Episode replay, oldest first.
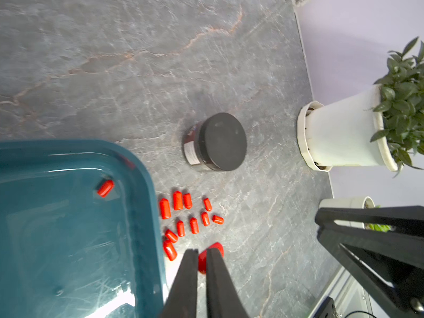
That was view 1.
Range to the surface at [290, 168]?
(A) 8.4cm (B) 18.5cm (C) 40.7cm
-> (C) 40.7cm
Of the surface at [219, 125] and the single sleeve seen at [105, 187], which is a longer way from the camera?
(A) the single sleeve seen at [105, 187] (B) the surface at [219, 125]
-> (B) the surface at [219, 125]
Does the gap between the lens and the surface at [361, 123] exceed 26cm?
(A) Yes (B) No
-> (A) Yes
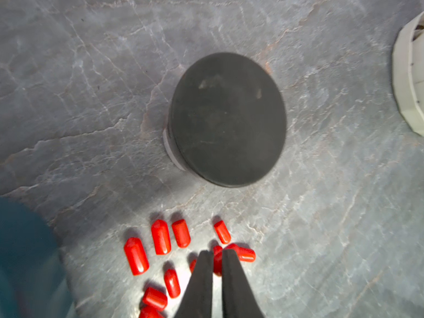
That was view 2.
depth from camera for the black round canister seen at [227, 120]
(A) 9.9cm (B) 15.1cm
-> (A) 9.9cm
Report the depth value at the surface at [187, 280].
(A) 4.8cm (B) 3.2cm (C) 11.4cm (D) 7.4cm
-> (D) 7.4cm
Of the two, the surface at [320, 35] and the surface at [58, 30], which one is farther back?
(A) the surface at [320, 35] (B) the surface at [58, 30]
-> (A) the surface at [320, 35]
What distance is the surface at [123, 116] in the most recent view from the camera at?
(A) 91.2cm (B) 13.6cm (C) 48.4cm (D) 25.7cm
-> (B) 13.6cm
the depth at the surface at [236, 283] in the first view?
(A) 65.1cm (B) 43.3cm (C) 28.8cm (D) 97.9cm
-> (C) 28.8cm
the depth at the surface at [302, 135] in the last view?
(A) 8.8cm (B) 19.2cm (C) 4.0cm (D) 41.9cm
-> (B) 19.2cm
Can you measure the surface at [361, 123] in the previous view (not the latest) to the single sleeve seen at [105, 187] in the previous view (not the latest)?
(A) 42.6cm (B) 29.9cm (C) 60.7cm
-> (A) 42.6cm
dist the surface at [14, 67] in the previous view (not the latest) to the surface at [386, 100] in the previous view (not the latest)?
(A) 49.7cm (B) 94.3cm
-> (A) 49.7cm
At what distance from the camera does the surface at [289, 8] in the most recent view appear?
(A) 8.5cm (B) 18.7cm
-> (B) 18.7cm
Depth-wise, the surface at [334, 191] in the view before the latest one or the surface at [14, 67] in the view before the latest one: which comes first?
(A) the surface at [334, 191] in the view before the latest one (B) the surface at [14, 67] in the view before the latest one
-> (B) the surface at [14, 67] in the view before the latest one
